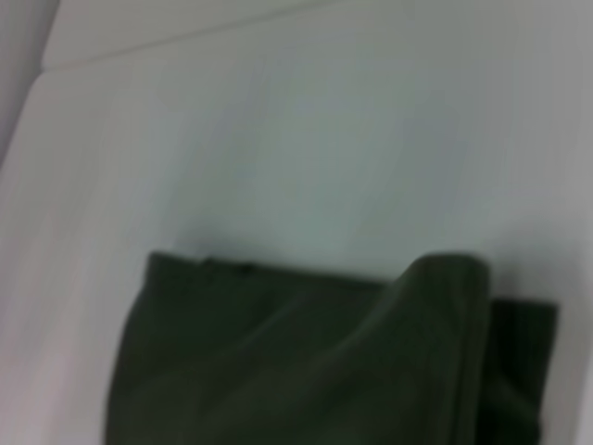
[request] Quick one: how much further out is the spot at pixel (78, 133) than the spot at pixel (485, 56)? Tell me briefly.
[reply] Roughly 0.293 m farther from the camera.
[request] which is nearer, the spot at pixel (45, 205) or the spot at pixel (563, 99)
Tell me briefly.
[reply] Closer: the spot at pixel (563, 99)
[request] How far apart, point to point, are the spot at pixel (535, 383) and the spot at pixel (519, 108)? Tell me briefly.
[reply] ~0.141 m
